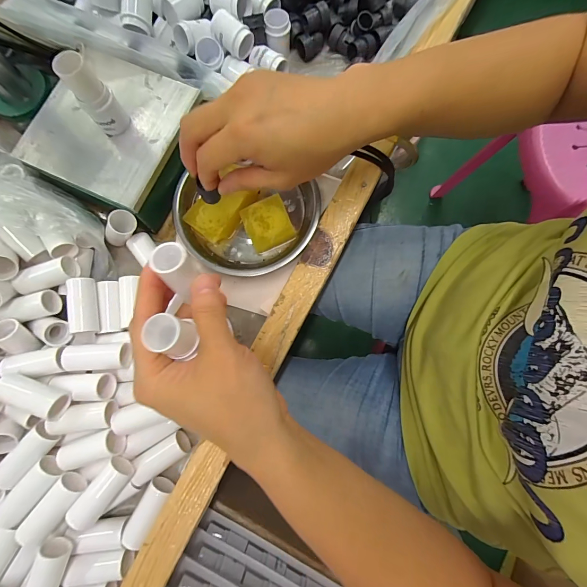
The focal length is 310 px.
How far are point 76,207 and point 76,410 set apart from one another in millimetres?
168

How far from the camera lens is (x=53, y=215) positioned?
24.8cm

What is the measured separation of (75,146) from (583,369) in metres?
0.407

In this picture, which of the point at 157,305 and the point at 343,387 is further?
the point at 343,387

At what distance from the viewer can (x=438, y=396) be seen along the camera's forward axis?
309mm

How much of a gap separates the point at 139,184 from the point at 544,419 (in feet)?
1.105

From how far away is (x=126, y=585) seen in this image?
22.9 cm

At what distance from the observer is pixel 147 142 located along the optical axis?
263 mm

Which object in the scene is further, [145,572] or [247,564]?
[247,564]

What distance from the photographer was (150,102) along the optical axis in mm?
272

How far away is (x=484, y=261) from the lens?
0.332 m

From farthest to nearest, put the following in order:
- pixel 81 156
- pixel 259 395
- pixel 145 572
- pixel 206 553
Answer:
pixel 206 553 → pixel 81 156 → pixel 145 572 → pixel 259 395

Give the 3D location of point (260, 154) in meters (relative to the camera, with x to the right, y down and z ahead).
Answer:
(-0.022, -0.092, 0.205)

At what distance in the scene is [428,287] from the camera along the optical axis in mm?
369

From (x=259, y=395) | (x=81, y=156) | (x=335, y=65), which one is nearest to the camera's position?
(x=259, y=395)

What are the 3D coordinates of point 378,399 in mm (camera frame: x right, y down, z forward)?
(106, 131, 386)

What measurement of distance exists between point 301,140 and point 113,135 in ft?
0.569

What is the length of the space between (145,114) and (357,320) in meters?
0.339

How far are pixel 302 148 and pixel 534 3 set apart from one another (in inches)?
71.90

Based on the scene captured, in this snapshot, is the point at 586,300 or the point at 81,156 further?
the point at 81,156

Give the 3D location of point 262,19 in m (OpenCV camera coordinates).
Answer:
(-0.029, -0.264, 0.300)

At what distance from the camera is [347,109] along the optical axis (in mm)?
205

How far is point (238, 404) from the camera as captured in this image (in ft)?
0.556
